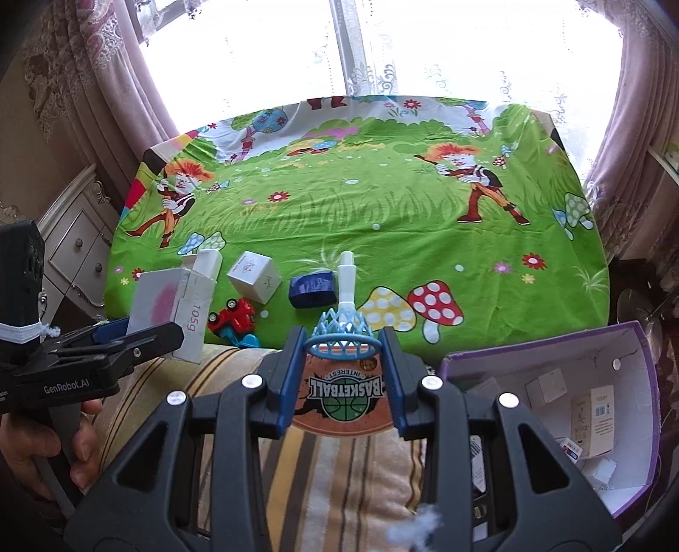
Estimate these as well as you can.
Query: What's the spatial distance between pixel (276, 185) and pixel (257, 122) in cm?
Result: About 31.9 centimetres
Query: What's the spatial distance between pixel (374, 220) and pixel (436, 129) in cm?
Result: About 34.7 centimetres
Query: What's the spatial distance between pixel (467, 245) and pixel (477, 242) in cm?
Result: About 1.6 centimetres
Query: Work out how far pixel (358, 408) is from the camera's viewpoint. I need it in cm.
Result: About 10.6 centimetres
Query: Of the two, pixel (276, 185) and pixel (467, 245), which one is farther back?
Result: Pixel (276, 185)
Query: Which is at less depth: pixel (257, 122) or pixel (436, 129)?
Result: Pixel (436, 129)
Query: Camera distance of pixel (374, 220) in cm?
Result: About 35.0 centimetres
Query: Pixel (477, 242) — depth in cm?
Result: About 30.0 centimetres
